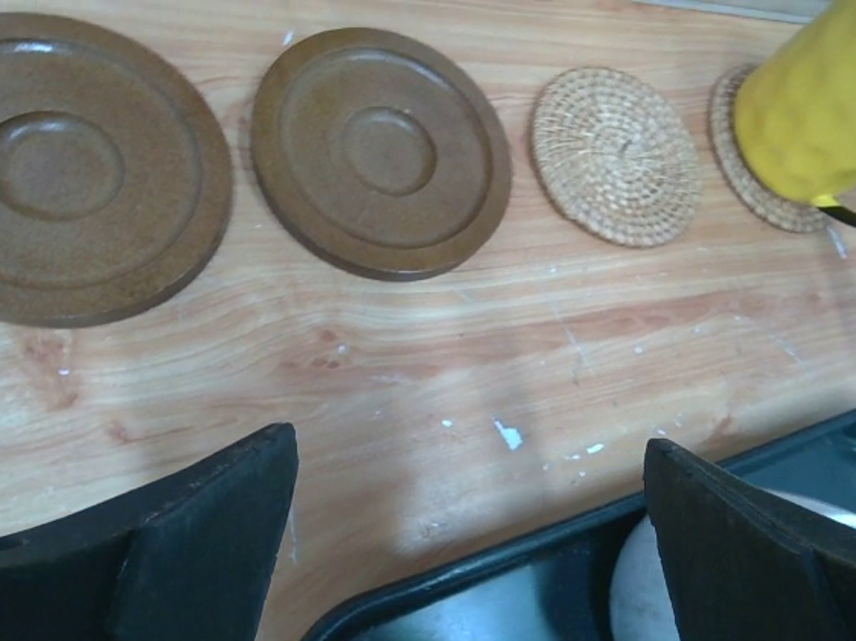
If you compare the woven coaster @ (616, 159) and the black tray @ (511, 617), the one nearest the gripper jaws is the black tray.
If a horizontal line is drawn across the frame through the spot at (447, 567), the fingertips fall above it.
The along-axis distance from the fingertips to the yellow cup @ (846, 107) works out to 18.7 cm.
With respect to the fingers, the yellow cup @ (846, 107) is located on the right.
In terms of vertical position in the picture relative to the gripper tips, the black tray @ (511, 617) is further down.
